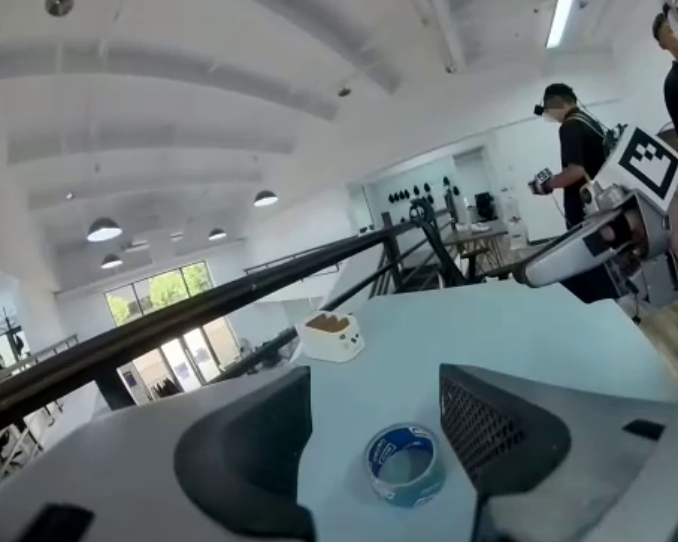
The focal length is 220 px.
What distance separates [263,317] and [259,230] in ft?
8.61

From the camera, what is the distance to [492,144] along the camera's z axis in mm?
3214

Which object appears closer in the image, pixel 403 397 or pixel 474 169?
pixel 403 397

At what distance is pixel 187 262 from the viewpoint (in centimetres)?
588.5

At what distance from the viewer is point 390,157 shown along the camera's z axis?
4.10 m

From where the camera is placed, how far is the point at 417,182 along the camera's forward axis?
490.1 cm

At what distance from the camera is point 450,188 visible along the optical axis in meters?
4.58

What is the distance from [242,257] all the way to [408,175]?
17.547 ft

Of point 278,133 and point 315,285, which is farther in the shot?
point 315,285

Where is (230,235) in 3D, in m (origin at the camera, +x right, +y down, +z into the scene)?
(-3.216, -1.024, 6.508)

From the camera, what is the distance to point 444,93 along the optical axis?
123.81 inches

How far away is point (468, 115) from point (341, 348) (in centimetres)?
444.1

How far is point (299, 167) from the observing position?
17.642 feet

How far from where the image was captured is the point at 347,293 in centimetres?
106.5

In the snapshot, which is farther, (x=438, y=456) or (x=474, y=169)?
(x=474, y=169)

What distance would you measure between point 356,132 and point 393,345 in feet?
16.20

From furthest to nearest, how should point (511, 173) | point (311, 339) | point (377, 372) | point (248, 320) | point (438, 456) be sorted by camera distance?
point (248, 320), point (511, 173), point (311, 339), point (377, 372), point (438, 456)

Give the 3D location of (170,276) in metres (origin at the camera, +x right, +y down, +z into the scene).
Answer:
(-4.470, 0.194, 5.511)

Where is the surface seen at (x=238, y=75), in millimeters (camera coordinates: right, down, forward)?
(-1664, -2911, 2706)

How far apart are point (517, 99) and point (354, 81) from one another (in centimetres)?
290.8

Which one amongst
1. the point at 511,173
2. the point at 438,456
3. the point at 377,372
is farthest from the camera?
the point at 511,173

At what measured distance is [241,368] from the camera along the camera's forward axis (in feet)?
2.12

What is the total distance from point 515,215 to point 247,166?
241.47 inches
